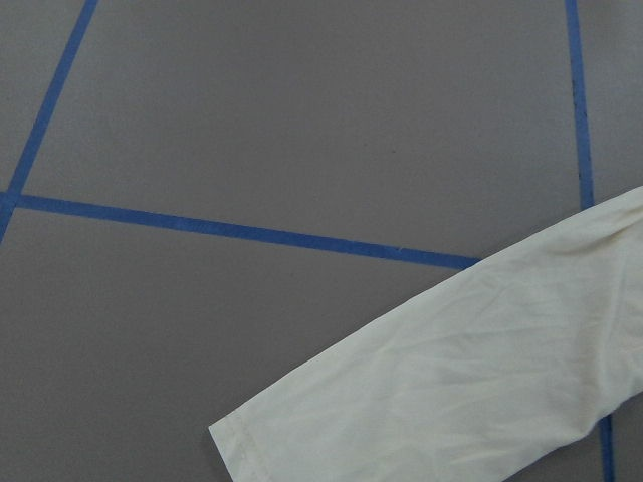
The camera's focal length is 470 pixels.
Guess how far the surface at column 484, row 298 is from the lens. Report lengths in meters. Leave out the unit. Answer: 0.303
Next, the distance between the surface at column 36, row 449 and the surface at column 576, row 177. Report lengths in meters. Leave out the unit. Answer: 0.394
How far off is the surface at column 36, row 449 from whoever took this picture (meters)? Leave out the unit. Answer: 0.265
